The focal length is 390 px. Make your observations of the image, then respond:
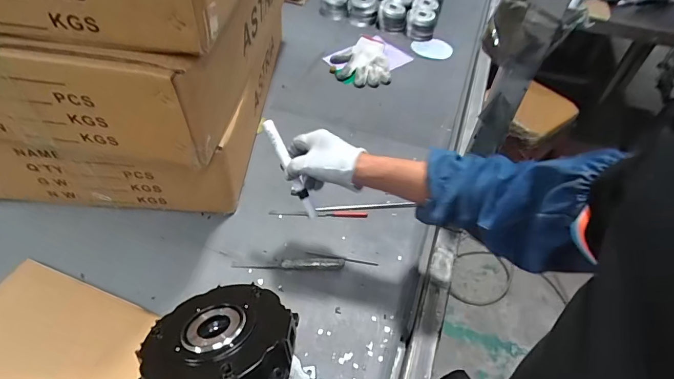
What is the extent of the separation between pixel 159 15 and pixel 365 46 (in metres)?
0.78

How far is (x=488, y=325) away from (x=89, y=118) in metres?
1.38

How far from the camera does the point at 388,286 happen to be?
0.61 meters

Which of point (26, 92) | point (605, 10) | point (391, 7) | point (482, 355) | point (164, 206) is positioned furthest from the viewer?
point (605, 10)

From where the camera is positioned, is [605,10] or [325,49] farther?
[605,10]

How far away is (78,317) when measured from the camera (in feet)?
1.77

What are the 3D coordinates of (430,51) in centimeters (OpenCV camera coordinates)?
(31.7, -46.5, 130.0)

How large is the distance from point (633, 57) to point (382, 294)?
2243mm

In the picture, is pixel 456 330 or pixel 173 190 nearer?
pixel 173 190

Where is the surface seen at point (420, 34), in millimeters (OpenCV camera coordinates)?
(260, -483, 1203)

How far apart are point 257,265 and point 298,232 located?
9.1 centimetres

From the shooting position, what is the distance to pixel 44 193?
646mm

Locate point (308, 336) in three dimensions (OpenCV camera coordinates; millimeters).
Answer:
(-41, 212, 557)

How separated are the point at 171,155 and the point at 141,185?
145mm

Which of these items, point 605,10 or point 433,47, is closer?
point 433,47

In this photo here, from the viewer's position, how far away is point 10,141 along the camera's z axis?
0.55 m

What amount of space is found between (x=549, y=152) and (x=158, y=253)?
1.41 metres

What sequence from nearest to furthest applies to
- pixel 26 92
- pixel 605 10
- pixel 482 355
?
pixel 26 92 < pixel 482 355 < pixel 605 10

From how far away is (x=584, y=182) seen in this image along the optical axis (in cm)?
32.0

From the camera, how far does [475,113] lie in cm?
96.0

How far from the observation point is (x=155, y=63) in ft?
1.35

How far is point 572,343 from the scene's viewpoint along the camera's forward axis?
231 mm

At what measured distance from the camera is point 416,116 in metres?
1.15
